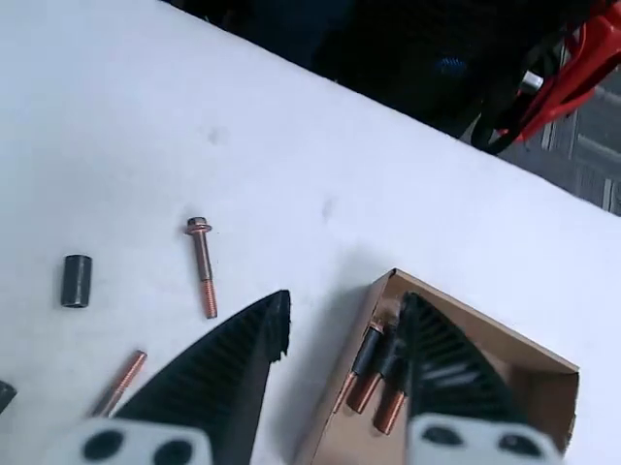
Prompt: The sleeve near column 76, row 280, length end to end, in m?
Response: 0.035 m

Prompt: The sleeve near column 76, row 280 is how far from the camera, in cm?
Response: 28.8 cm

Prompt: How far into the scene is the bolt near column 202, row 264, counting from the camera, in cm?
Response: 31.4 cm

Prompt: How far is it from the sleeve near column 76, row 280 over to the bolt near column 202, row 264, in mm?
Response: 80 mm

